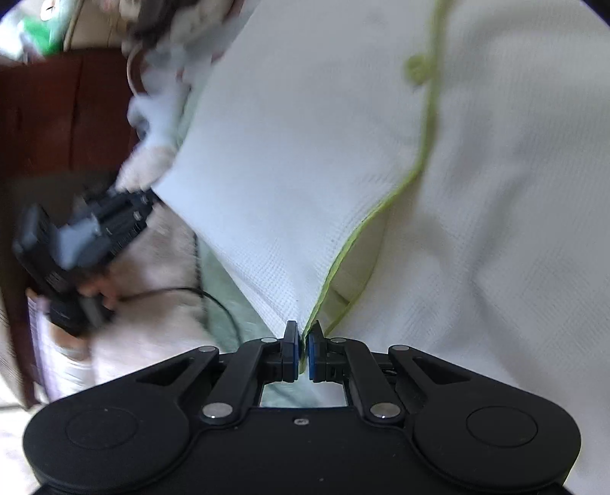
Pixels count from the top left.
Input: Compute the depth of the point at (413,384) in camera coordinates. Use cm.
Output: 6.7 cm
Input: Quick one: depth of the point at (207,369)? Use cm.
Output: 7.4 cm
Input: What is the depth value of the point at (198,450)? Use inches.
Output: 1.8 in
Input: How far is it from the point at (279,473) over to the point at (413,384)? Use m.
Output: 0.043 m
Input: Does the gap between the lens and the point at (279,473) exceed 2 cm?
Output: yes
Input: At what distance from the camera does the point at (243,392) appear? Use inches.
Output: 2.4 in
